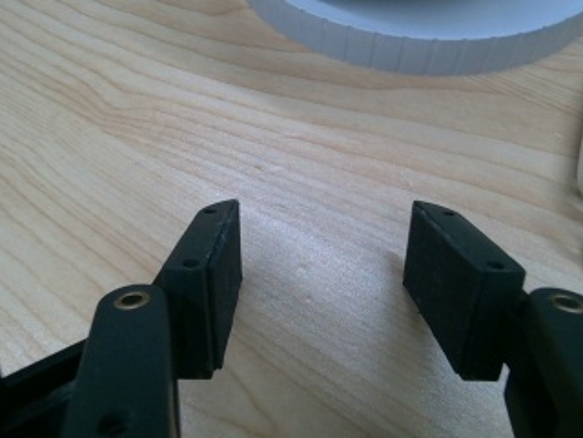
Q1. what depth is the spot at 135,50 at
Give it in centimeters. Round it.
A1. 16 cm.

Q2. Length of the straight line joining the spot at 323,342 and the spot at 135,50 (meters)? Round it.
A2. 0.14 m.

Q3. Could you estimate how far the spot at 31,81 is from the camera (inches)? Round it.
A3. 6 in.

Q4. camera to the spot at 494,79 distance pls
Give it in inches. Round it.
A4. 6 in.

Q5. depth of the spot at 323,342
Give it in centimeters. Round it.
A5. 10 cm.

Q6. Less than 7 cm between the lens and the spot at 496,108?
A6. No.

